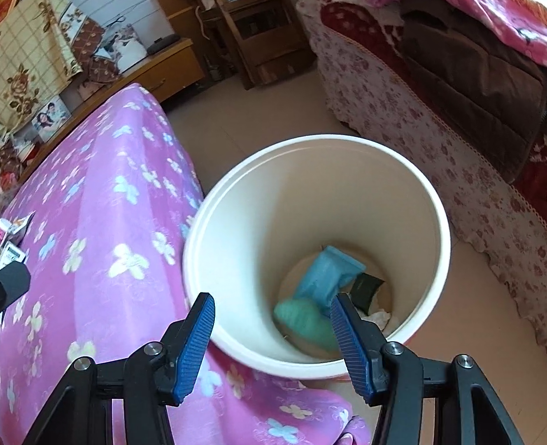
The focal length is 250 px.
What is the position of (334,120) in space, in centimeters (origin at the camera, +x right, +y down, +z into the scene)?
(23.3, -38.7, 89.2)

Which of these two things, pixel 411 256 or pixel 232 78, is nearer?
pixel 411 256

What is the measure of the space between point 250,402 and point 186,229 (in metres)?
0.240

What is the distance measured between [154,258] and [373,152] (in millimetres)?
254

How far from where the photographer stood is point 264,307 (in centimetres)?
40.1

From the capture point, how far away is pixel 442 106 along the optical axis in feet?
1.012

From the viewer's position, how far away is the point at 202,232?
28.1cm

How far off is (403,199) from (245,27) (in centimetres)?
135.5

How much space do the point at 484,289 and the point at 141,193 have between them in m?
0.695

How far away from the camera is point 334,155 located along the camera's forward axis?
0.988ft

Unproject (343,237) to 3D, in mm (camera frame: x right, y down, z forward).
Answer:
(123, 27, 436)

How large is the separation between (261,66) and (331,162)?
1.090m

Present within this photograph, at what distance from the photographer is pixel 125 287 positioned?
15.4 cm

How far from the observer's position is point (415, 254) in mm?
268

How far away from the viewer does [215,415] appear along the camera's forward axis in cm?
13.4

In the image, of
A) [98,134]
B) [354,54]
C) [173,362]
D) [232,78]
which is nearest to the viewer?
[173,362]

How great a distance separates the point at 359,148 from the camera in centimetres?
27.7

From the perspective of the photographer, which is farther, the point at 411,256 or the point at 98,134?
the point at 98,134

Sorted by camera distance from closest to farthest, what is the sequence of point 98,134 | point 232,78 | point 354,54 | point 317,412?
point 317,412 < point 98,134 < point 354,54 < point 232,78

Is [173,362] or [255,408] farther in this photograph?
[255,408]

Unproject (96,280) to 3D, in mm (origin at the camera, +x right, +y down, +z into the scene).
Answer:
(-138, 43, 159)

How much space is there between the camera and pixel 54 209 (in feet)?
0.893

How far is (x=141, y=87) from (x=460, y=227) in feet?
2.991
